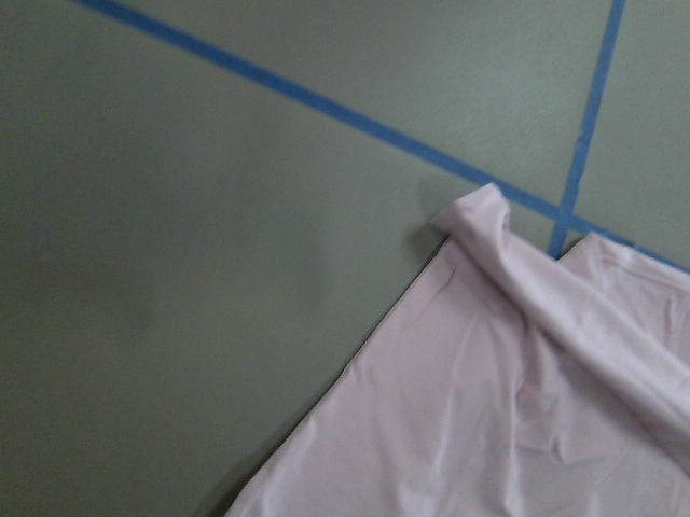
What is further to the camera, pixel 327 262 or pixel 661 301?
pixel 661 301

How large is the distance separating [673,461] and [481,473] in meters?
0.134

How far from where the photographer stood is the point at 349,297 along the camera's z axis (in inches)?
11.05

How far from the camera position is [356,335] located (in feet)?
0.914

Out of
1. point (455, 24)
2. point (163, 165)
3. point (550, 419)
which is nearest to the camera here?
point (163, 165)

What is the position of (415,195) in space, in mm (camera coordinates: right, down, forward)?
(41, -39, 296)

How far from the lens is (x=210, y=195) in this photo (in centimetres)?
27.1

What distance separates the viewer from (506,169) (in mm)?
314

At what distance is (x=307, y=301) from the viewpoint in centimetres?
27.6

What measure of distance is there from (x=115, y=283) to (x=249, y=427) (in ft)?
0.329

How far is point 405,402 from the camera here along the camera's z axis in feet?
0.909

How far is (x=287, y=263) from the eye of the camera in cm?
27.6

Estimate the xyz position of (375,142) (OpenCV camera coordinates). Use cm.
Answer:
(1.8, -7.0, 29.4)

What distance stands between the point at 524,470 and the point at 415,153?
0.196 m

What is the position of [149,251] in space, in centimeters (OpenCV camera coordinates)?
(-10.2, -0.5, 26.0)

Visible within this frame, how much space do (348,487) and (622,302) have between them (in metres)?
0.207

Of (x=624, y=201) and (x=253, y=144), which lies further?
(x=624, y=201)

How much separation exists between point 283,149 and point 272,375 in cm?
12.5

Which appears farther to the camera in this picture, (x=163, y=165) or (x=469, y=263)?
(x=469, y=263)

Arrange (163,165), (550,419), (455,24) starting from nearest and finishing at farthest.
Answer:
(163,165), (550,419), (455,24)

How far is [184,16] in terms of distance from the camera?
0.278 meters

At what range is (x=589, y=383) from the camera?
306 millimetres

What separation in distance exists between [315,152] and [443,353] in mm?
136
